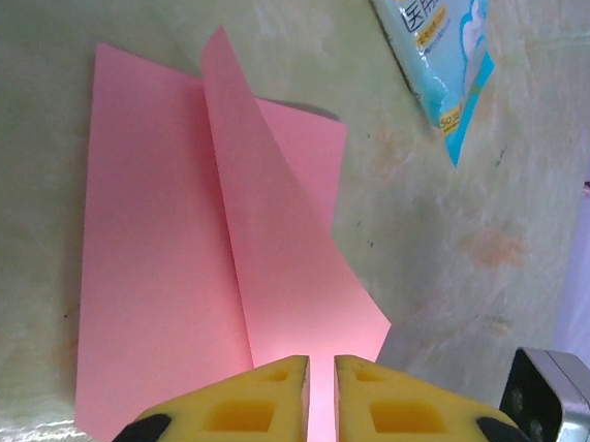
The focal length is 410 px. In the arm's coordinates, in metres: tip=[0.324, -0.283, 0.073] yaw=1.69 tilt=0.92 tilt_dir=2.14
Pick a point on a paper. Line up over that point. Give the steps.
Paper: pixel (162, 233)
Where the gripper would land: (191, 296)
Error right in the image: about -0.008 m
Error up in the image: about 0.022 m
Image right, in the arm's axes = (cos(yaw), sin(yaw)) = (cos(1.69), sin(1.69)) = (-0.119, 0.993)
Image up, in the arm's axes = (-sin(yaw), cos(yaw)) = (-0.993, -0.119)
Move = error right * image right + error up * image up = -0.008 * (-0.119, 0.993) + 0.022 * (-0.993, -0.119) = (-0.021, -0.011) m
New position = tip + move = (0.324, -0.283) + (-0.021, -0.011) = (0.303, -0.294) m
Length of the move = sqrt((-0.021)^2 + (-0.011)^2) = 0.024 m
Already lined up (within 0.02 m)? 0.024 >= 0.02, so no
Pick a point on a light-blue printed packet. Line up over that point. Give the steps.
Light-blue printed packet: pixel (436, 48)
Where the gripper would land: (191, 296)
Error right in the image: about 0.117 m
Error up in the image: about 0.096 m
Image right, in the arm's axes = (cos(yaw), sin(yaw)) = (cos(1.69), sin(1.69)) = (-0.119, 0.993)
Image up, in the arm's axes = (-sin(yaw), cos(yaw)) = (-0.993, -0.119)
Move = error right * image right + error up * image up = 0.117 * (-0.119, 0.993) + 0.096 * (-0.993, -0.119) = (-0.109, 0.105) m
New position = tip + move = (0.324, -0.283) + (-0.109, 0.105) = (0.215, -0.178) m
Length of the move = sqrt((-0.109)^2 + 0.105^2) = 0.151 m
Already lined up (within 0.02 m)? 0.151 >= 0.02, so no
